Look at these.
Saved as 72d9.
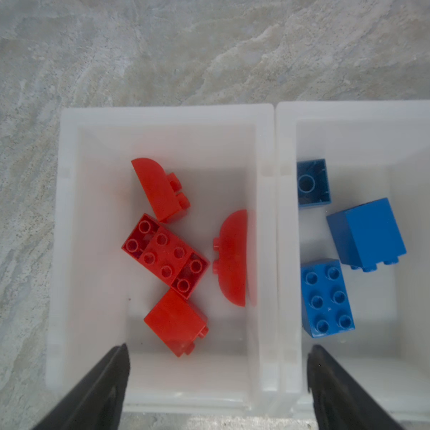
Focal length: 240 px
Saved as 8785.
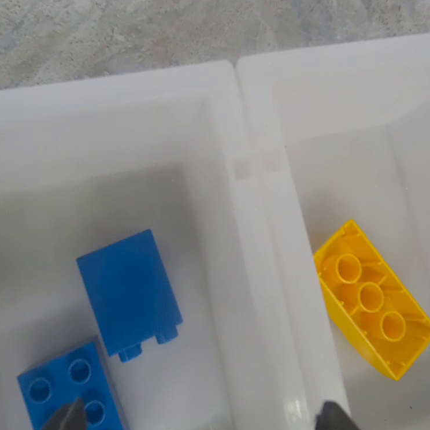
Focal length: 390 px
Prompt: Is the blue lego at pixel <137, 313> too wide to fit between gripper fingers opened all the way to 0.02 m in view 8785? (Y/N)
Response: Y.

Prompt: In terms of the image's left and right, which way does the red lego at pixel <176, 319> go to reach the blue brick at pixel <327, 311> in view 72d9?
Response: Right.

